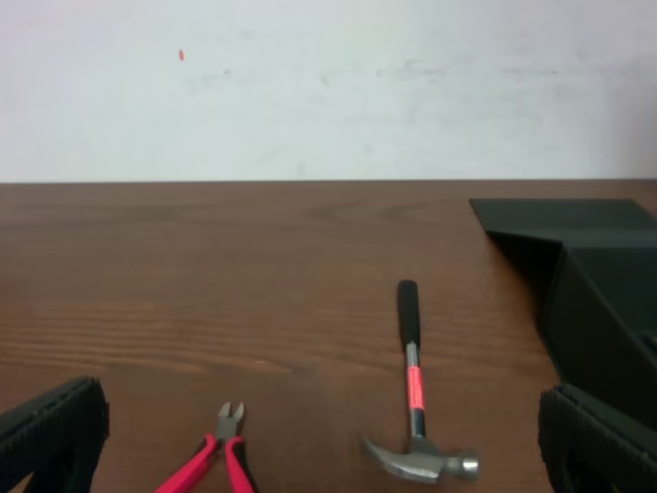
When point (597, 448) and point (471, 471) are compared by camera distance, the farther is point (471, 471).
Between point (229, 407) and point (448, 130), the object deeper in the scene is point (448, 130).
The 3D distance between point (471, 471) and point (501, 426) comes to five centimetres.
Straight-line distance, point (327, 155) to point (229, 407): thirty-eight centimetres.
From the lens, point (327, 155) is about fifty-nine centimetres away.
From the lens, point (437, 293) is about thirty-nine centimetres away.
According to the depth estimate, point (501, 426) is twenty-eight centimetres from the camera.
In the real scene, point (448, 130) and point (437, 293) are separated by twenty-six centimetres, point to point.
